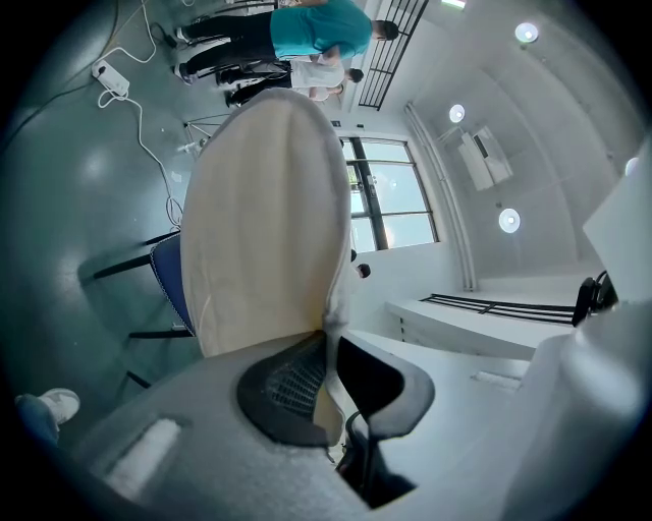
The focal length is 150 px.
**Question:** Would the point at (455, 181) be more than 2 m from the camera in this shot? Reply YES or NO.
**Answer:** YES

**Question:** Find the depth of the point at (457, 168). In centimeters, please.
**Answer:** It's about 325.0 cm away.

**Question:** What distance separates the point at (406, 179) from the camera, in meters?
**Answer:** That's 3.765 m.

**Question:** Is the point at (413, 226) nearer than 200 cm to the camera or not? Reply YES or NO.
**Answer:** NO

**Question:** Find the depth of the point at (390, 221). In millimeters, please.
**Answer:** It's roughly 3526 mm from the lens.

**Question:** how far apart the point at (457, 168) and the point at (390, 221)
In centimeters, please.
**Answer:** 280.4 cm

